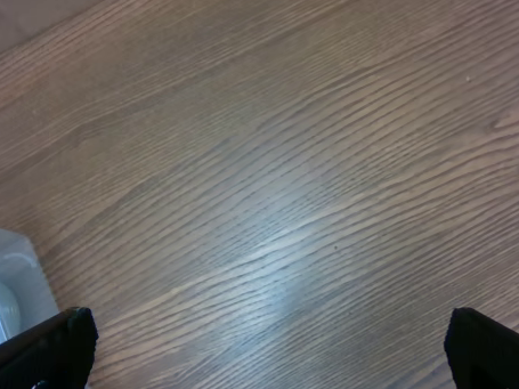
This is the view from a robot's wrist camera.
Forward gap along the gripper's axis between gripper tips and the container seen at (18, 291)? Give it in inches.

7.5 in

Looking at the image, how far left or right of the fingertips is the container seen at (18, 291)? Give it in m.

0.223 m to the left

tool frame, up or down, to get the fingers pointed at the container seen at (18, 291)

down

